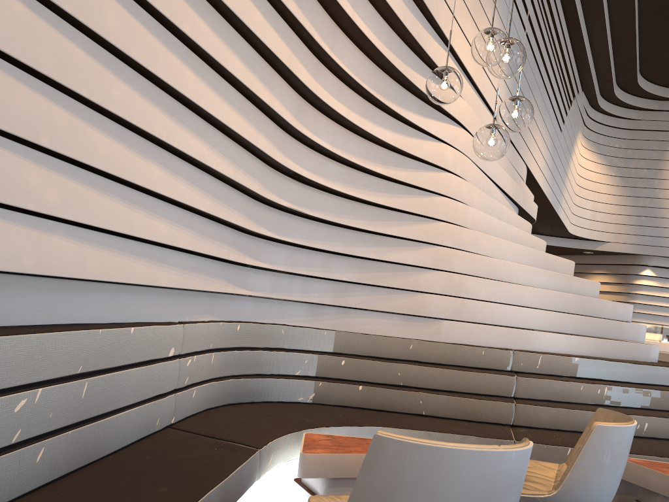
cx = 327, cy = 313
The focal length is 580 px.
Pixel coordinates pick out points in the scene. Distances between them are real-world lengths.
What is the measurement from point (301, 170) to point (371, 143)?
2.16ft

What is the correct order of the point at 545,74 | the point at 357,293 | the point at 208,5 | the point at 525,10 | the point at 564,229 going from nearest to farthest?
the point at 208,5
the point at 357,293
the point at 525,10
the point at 545,74
the point at 564,229

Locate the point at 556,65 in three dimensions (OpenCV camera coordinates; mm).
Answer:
(2977, -3226, 7506)

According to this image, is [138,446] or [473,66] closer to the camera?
[138,446]

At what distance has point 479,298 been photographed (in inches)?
178

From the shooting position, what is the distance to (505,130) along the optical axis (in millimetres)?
2625

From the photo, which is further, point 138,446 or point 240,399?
point 240,399

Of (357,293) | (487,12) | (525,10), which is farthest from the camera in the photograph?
(525,10)

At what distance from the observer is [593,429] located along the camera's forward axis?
2.37 m

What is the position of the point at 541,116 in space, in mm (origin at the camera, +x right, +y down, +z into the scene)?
(2545, -2336, 6846)

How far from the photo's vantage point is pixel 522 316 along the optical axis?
186 inches

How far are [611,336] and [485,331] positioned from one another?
1.60 metres

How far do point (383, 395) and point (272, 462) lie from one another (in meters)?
1.32

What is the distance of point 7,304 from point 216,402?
1816 mm

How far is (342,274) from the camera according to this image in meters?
4.03

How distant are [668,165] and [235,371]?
10.5 m

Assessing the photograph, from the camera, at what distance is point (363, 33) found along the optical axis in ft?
9.94

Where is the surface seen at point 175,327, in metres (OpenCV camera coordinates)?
(-0.75, 0.07, 2.84)

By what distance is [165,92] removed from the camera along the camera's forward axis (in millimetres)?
2147

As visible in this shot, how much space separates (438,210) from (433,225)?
0.38 feet

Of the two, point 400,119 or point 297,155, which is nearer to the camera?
point 297,155

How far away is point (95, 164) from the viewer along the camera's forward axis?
6.03 feet

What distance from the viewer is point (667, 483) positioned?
328cm
